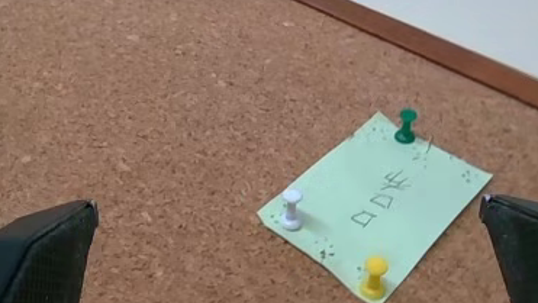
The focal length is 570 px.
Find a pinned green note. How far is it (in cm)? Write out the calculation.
Location: (374, 206)
Edge pixels: (325, 155), (431, 246)
Span in pixels = √((431 − 325)² + (246 − 155)²) = 140 px
Physical span ≈ 5.0 cm
Depth = focal length × physical span / span in pixels = 570 × 5.0 / 140 = 20.4 cm
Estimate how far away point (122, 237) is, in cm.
18.3
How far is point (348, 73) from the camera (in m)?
0.251
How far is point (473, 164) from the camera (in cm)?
21.2
